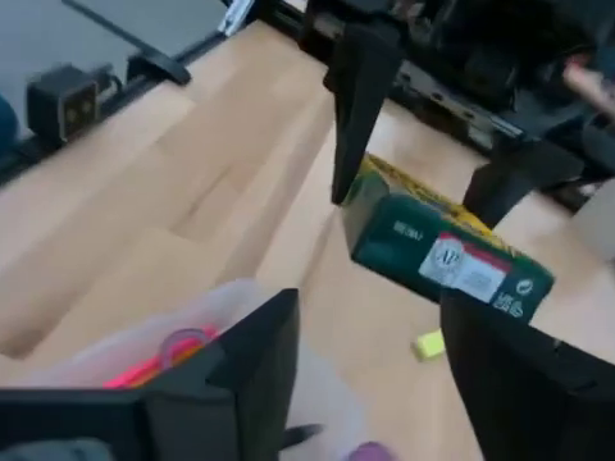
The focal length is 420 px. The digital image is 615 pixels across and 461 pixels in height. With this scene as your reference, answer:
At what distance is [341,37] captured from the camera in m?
0.19

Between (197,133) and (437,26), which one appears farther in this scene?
(197,133)

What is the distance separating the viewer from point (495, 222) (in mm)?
206

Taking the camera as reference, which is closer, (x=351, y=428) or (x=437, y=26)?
(x=437, y=26)

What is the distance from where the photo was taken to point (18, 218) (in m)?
0.29

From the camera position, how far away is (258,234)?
14.65 inches

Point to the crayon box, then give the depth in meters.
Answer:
(443,258), 0.138 meters

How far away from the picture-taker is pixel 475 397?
0.08 metres

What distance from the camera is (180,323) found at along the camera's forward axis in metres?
0.29

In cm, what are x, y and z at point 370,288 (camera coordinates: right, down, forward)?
(6.0, 5.5, 38.8)

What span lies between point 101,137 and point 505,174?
0.33m

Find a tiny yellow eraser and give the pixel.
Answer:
(429,345)

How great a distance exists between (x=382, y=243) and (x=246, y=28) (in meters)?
0.58

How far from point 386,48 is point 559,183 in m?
0.11

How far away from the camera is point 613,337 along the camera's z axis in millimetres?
511

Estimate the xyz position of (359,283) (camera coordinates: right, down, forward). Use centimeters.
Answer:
(4.9, 5.0, 38.6)

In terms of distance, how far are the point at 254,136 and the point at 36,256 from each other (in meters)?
0.25

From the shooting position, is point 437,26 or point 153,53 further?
point 153,53

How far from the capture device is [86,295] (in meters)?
0.28
